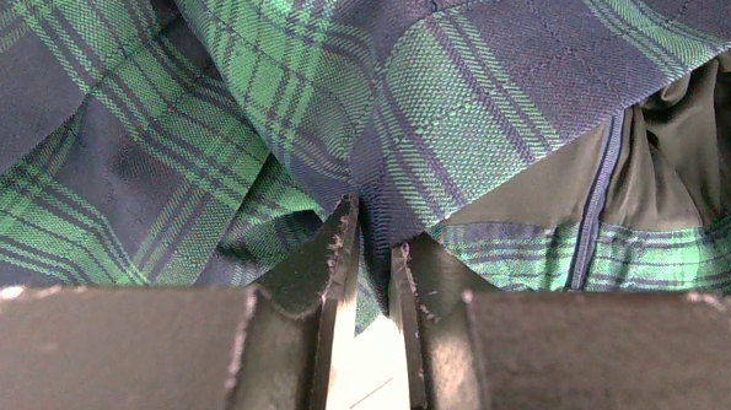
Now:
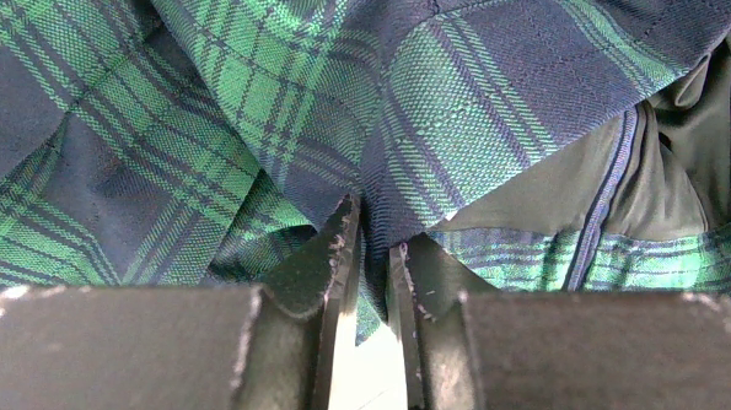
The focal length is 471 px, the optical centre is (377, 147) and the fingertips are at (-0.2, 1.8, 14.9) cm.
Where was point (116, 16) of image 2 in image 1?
[136, 6]
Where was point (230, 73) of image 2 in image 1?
[238, 58]
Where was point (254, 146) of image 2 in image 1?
[261, 131]
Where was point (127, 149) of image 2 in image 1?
[142, 132]
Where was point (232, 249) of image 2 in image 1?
[239, 233]
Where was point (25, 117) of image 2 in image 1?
[47, 98]
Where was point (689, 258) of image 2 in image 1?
[689, 251]
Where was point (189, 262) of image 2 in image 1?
[199, 241]
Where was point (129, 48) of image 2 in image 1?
[147, 37]
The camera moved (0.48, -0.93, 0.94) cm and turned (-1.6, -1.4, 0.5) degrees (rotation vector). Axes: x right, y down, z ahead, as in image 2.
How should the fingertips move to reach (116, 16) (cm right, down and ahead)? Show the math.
In image 1: (136, 6)
Lens distortion: small
Corrected for the turn = (136, 6) rotated by (1.6, 1.4, -0.5) degrees = (147, -5)
Disparity in x = 147 - 116 = 31 px
Pixels from centre = 147 - 377 = -230 px
Depth = (focal length * move right - pixels from centre * move ahead) / disparity = (471 * 0.48 - (-230) * 0.94) / 31 = (226.08 - (-216.2)) / 31 = 442.28 / 31 = 14.3 cm
Right of the camera = (x - centre x) * depth / focal length = (116 - 377) * 14.3 / 471 = -7.9 cm
Down from the camera = (y - centre y) * depth / focal length = (16 - 147) * 14.3 / 471 = -4.0 cm
From the fingertips = (right, down, depth) - fingertips = (-7.9, -4.0, 14.3) - (-0.2, 1.8, 14.9) = (-7.7, -5.8, -0.6) cm
Would closing now pinch that exact spot? no
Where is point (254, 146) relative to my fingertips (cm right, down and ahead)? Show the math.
In image 1: (261, 131)
Lens distortion: small
Corrected for the turn = (261, 131) rotated by (1.6, 1.4, -0.5) degrees = (273, 119)
Disparity in y = 119 - 146 = -27 px
Pixels from centre = 119 - 147 = -28 px
Depth = (focal length * move down - pixels from centre * move ahead) / disparity = (471 * (-0.93) - (-28) * 0.94) / (-27) = (-438.03 - (-26.32)) / (-27) = -411.71 / (-27) = 15.2 cm
Right of the camera = (x - centre x) * depth / focal length = (254 - 377) * 15.2 / 471 = -4.0 cm
Down from the camera = (y - centre y) * depth / focal length = (146 - 147) * 15.2 / 471 = 0.0 cm
From the fingertips = (right, down, depth) - fingertips = (-4.0, 0.0, 15.2) - (-0.2, 1.8, 14.9) = (-3.8, -1.8, 0.3) cm
Would closing now pinch that exact spot? no
